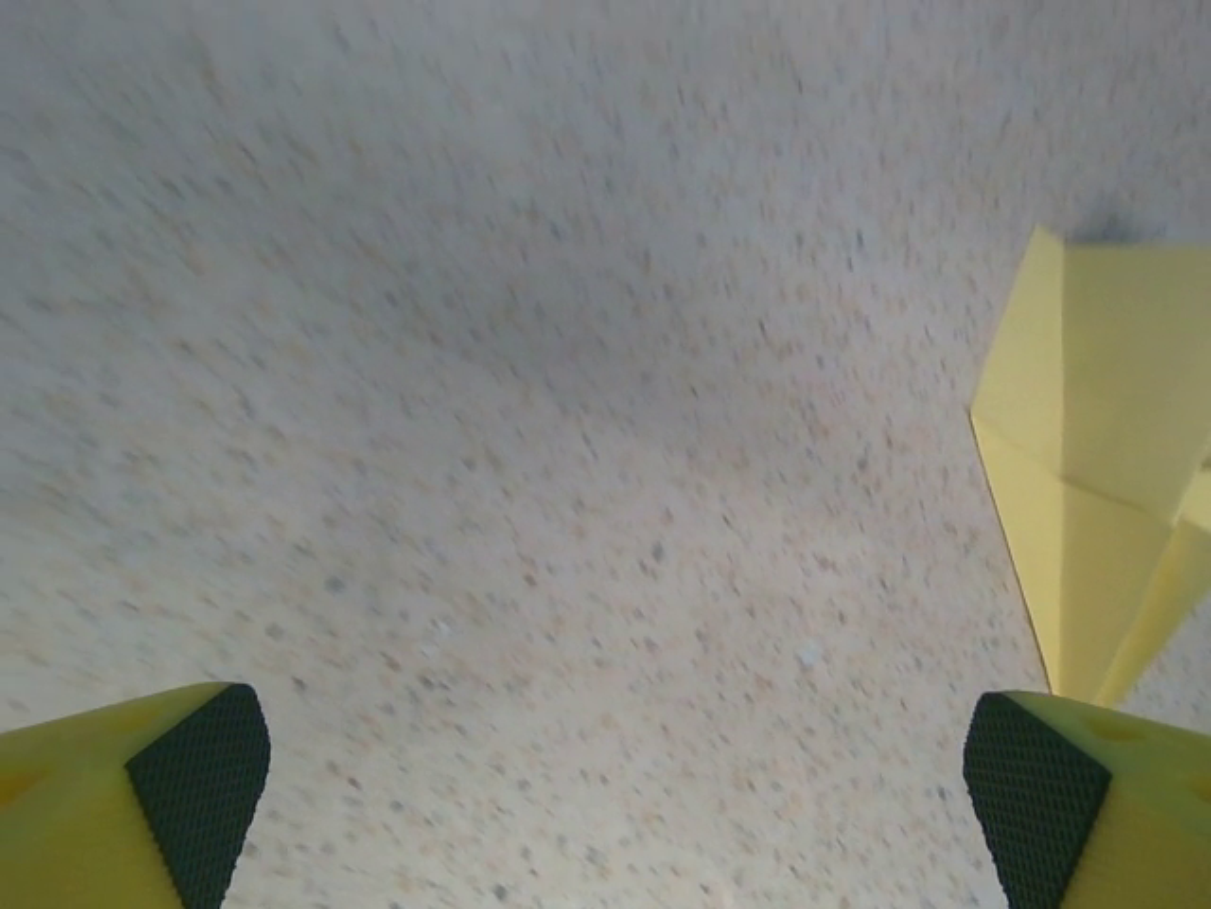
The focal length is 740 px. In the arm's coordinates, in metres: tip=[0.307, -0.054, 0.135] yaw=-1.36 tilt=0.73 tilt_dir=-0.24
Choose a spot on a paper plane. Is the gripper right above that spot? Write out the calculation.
Paper plane: at (1107, 493)
Spot straight below the gripper: (458, 644)
Error right in the image: about 0.239 m
Error up in the image: about 0.052 m
Image right, in the arm's axes = (cos(yaw), sin(yaw)) = (cos(-1.36), sin(-1.36)) = (0.209, -0.978)
Image up, in the arm's axes = (-sin(yaw), cos(yaw)) = (0.978, 0.209)
Move = error right * image right + error up * image up = 0.239 * (0.209, -0.978) + 0.052 * (0.978, 0.209) = (0.101, -0.223) m
Goal = tip + move = (0.307, -0.054) + (0.101, -0.223) = (0.408, -0.277) m
Length of the move = sqrt(0.101^2 + (-0.223)^2) = 0.245 m
Lined up (within 0.02 m)? 0.245 >= 0.02, so no
